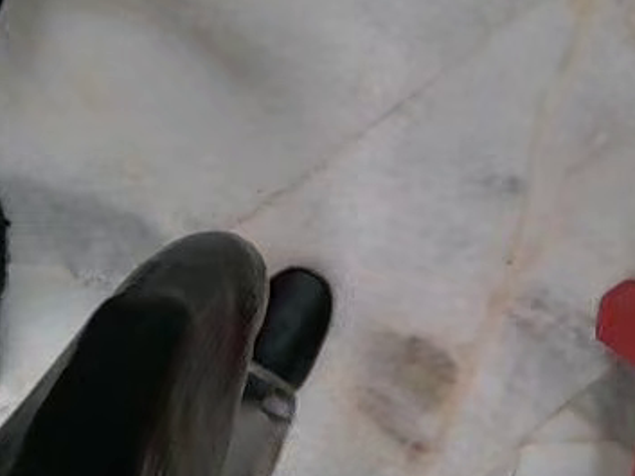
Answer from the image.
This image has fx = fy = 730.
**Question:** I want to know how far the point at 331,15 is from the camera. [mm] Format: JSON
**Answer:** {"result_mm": 621}

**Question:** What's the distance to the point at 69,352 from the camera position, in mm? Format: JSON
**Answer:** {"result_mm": 73}

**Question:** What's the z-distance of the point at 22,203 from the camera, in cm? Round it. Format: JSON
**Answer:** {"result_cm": 64}

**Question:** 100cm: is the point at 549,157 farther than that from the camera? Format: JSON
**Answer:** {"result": false}

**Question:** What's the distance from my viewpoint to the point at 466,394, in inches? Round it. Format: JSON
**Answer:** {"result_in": 26}

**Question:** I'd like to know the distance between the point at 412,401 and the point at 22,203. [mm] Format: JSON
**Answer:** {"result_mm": 386}

